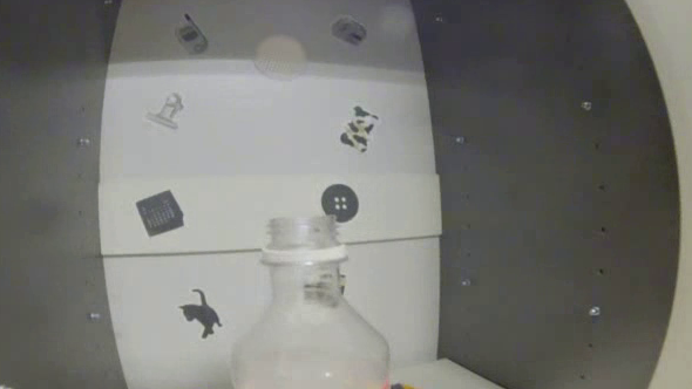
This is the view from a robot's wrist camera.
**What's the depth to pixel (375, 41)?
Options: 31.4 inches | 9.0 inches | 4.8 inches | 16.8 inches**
16.8 inches

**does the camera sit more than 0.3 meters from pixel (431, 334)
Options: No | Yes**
Yes

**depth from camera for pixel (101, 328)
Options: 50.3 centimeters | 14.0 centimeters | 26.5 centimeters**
26.5 centimeters

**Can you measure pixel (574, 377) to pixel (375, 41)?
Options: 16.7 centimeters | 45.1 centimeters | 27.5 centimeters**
45.1 centimeters

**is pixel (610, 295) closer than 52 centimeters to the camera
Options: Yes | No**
Yes

